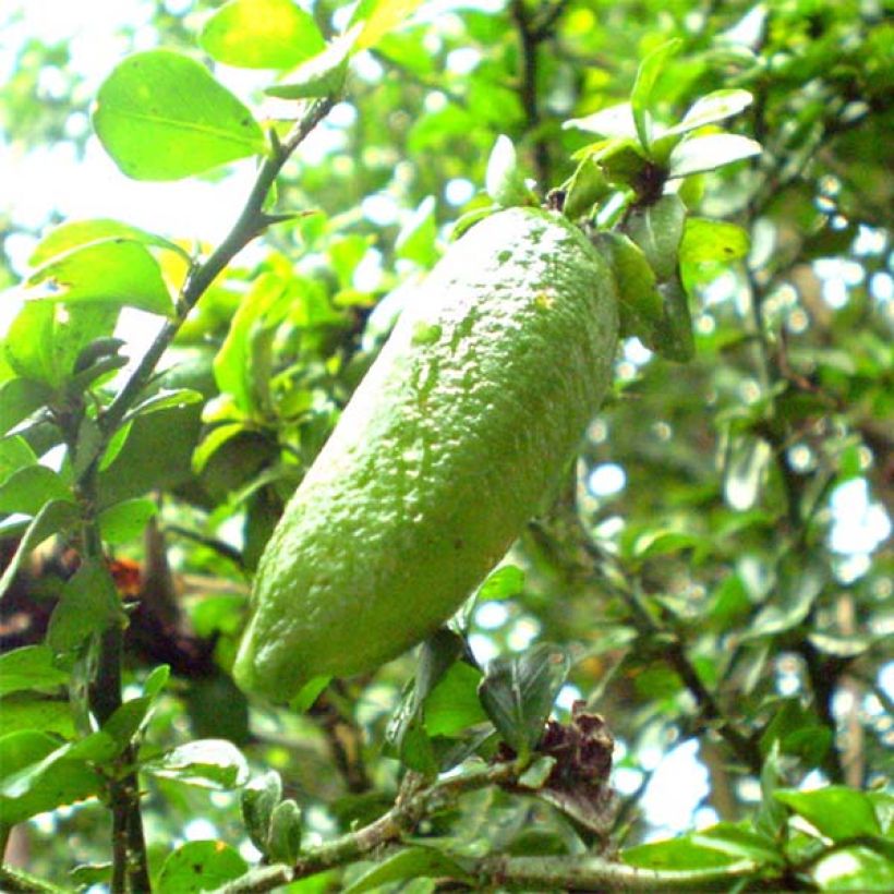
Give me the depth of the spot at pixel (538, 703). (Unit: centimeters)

27.9

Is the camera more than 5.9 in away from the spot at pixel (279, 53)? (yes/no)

yes

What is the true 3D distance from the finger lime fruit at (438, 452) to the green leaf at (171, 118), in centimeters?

6.8

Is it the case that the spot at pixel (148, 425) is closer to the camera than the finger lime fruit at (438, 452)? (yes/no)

no

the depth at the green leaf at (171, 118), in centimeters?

28.6

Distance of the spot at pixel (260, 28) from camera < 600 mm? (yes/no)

yes

